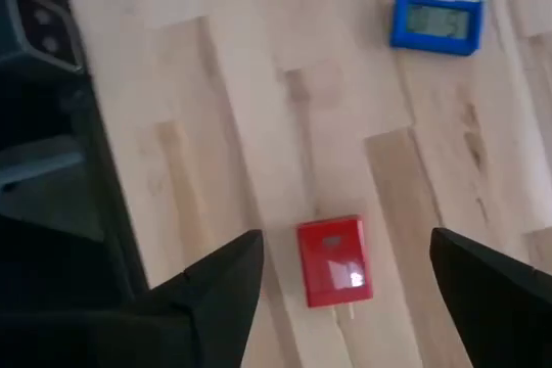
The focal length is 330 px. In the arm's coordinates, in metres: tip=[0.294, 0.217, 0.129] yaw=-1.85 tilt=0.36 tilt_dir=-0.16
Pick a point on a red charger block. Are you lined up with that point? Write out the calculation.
Red charger block: pixel (330, 238)
Where the gripper would land: (345, 208)
Error right in the picture ≈ -0.011 m
Error up in the picture ≈ -0.018 m
Picture right, in the arm's axes = (cos(yaw), sin(yaw)) = (cos(-1.85), sin(-1.85)) = (-0.276, -0.961)
Picture up, in the arm's axes = (-sin(yaw), cos(yaw)) = (0.961, -0.276)
Move = error right * picture right + error up * picture up = -0.011 * (-0.276, -0.961) + (-0.018) * (0.961, -0.276) = (-0.014, 0.016) m
New position = tip + move = (0.294, 0.217) + (-0.014, 0.016) = (0.280, 0.233) m
Length of the move = sqrt((-0.014)^2 + 0.016^2) = 0.021 m
Lined up (within 0.02 m)? 0.021 >= 0.02, so no
